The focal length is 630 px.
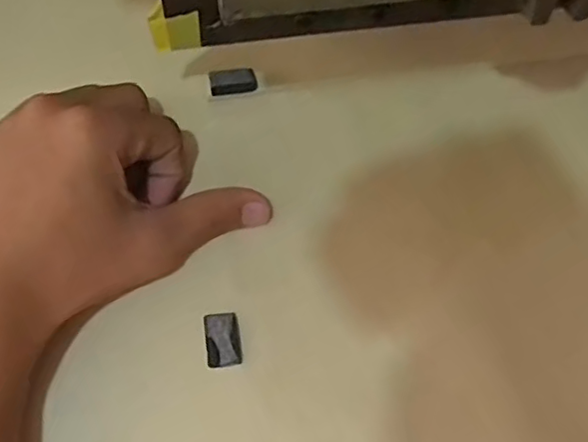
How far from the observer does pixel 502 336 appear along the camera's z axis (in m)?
0.28

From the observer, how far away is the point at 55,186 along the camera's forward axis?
24.1 centimetres

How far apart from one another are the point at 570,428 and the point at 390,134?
154 mm

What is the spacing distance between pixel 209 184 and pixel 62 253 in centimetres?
8.4

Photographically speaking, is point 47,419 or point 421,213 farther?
point 421,213

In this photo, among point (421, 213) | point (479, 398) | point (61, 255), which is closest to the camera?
point (61, 255)

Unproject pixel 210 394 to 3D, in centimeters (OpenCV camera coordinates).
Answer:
(-3.5, 7.1, 25.9)

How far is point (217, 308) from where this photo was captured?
27.5 cm

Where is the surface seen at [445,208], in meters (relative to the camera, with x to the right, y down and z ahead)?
(0.071, -0.006, 0.301)

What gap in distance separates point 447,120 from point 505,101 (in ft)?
0.11

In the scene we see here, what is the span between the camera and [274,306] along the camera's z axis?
0.28 m

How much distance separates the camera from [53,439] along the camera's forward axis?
25.1 centimetres

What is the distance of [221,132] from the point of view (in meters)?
0.32

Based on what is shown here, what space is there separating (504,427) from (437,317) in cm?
5.1

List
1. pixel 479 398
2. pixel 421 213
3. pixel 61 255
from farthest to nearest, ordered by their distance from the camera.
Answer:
pixel 421 213 > pixel 479 398 > pixel 61 255

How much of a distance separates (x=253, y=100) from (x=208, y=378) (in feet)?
0.47

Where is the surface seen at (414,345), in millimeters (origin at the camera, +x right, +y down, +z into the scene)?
(51, 53, 271)

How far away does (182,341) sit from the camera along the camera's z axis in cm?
26.8

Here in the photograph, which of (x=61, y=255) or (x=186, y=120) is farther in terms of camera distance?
(x=186, y=120)

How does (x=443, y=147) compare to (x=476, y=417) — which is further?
(x=443, y=147)

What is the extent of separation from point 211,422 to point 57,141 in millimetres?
127

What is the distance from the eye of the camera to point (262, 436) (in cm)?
25.5

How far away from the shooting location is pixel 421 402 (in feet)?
0.86
